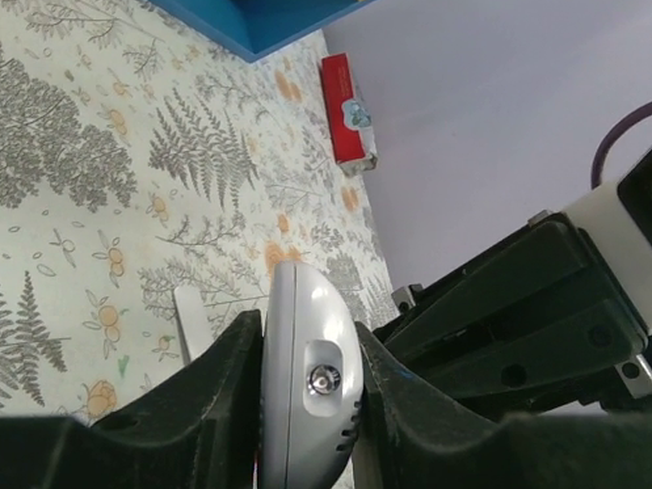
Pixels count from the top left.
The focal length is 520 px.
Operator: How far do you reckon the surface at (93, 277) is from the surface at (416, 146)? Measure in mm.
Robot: 679 millimetres
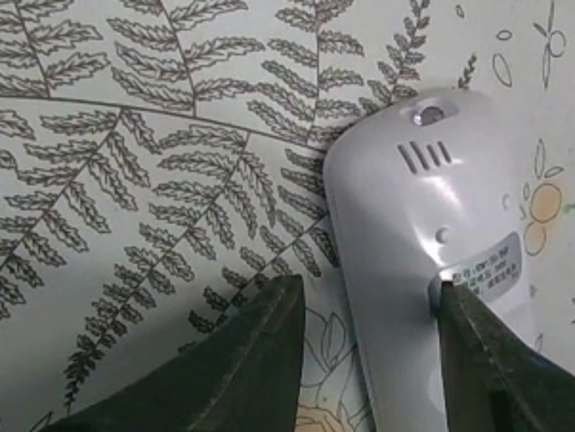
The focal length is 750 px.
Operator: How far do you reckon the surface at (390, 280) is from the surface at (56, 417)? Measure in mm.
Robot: 65 millimetres
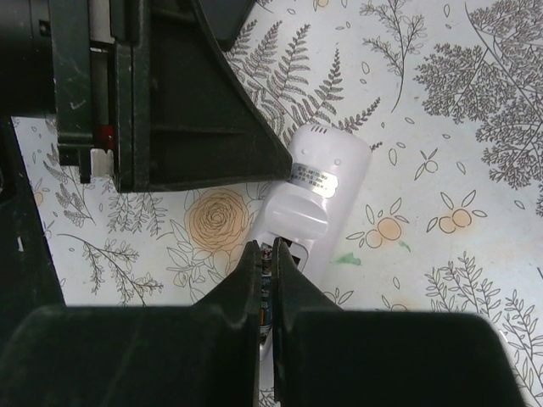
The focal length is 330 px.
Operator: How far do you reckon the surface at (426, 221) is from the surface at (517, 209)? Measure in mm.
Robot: 44 millimetres
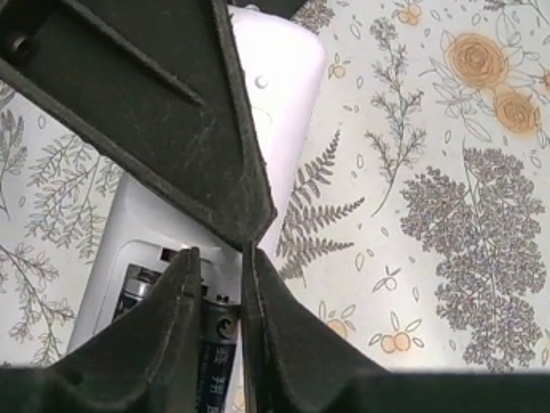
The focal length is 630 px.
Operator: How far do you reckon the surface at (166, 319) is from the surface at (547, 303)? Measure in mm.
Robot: 321 millimetres
